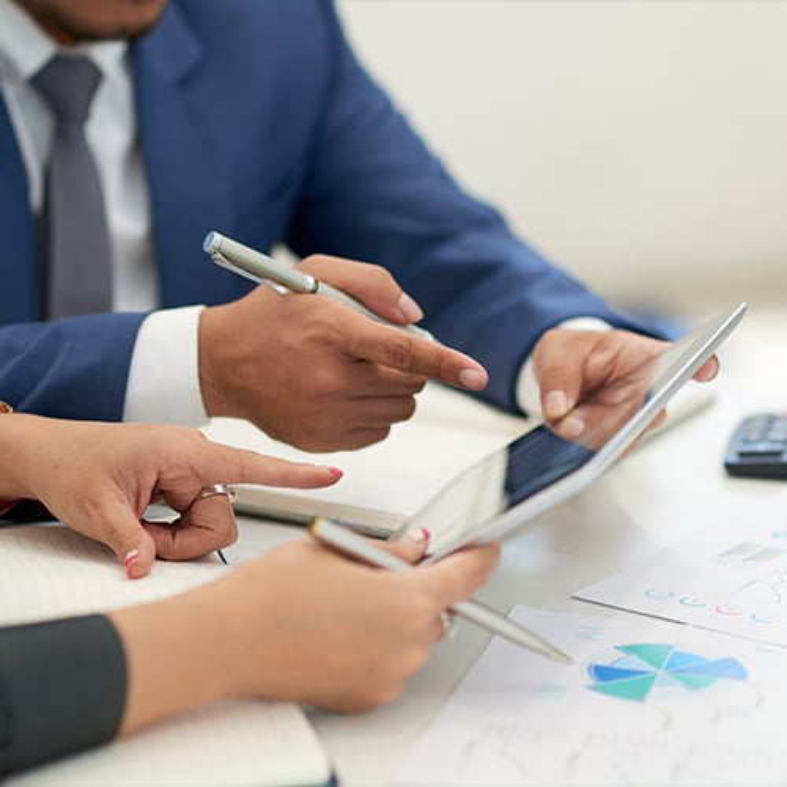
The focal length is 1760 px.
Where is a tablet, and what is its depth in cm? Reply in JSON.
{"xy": [562, 458], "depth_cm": 87.2}
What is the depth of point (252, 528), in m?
1.057
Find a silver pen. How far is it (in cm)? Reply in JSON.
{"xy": [460, 608], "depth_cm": 81.2}
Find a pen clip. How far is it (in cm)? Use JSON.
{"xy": [249, 274], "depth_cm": 100.9}
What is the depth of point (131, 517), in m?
0.910
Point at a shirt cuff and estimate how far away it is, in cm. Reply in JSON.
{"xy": [167, 370], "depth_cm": 109.8}
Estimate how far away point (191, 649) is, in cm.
77.0
